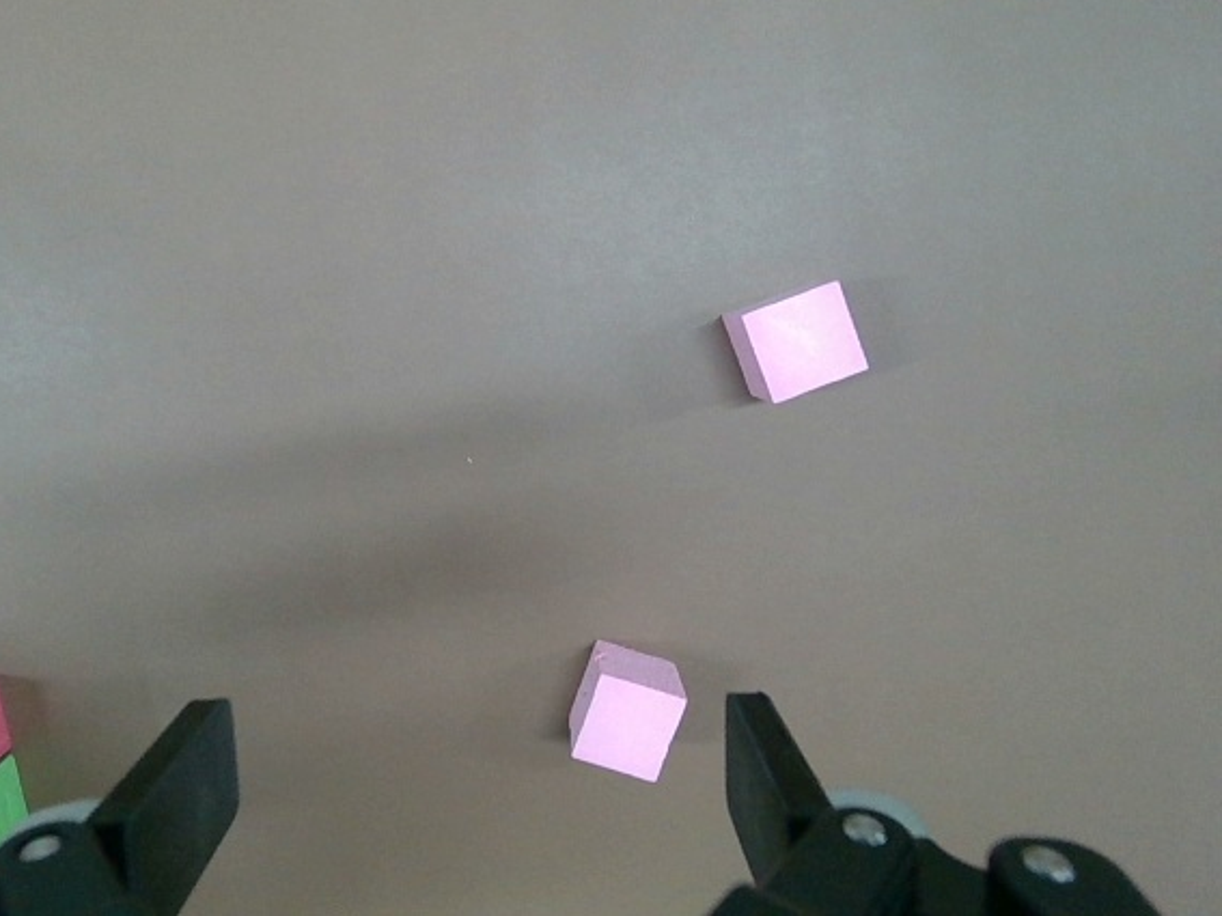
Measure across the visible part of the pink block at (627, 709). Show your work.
Actual size ≈ 7.9 cm
Edges: (609, 769), (645, 653)
Size in pixels = √((645 − 609)² + (769 − 653)²) = 121 px
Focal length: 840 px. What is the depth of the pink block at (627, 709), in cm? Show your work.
Depth = focal length × actual size ÷ size in pixels = 840 × 7.9 ÷ 121 = 54.8 cm
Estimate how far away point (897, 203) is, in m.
0.56
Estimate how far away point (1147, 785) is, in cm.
60.0
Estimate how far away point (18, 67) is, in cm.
56.2
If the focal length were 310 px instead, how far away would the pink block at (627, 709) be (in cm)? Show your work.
Depth = focal length × actual size ÷ size in pixels = 310 × 7.9 ÷ 121 = 20.2 cm
